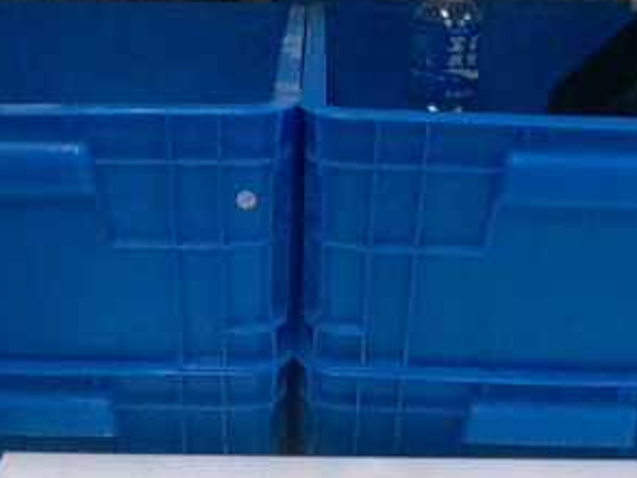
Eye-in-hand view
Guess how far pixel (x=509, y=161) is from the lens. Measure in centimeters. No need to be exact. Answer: about 46 centimeters
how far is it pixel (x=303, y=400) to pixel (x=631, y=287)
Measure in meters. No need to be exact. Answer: about 0.21 meters
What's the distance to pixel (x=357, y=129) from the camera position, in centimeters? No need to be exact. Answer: about 47 centimeters
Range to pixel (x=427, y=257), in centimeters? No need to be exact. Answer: about 50 centimeters
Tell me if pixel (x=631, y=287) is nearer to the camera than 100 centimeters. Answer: yes
